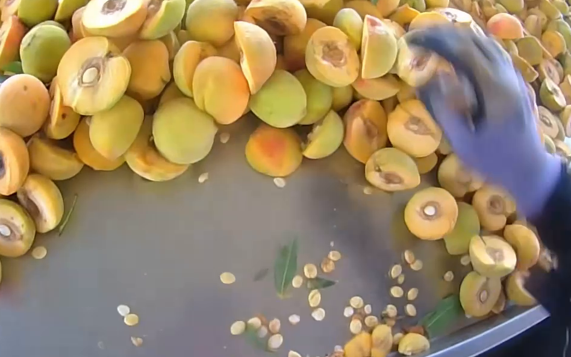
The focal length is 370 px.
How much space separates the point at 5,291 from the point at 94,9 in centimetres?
29.6

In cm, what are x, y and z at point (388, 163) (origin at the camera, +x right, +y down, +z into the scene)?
(11.1, -1.6, 38.7)

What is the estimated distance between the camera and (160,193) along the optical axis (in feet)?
1.225

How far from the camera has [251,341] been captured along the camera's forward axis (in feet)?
1.098

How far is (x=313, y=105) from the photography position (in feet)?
1.231

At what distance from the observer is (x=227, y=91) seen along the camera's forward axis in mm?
323

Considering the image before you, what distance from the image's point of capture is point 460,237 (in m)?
0.418

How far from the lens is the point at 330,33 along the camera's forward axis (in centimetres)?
35.4

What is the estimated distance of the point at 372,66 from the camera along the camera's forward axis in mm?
347

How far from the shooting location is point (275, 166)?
1.255ft

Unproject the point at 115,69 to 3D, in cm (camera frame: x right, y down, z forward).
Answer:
(-13.9, -9.2, 27.3)

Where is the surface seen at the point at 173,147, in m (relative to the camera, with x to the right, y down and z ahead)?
(-0.100, -0.028, 0.319)

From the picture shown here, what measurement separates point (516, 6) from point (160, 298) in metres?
0.797

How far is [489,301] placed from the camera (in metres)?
0.384
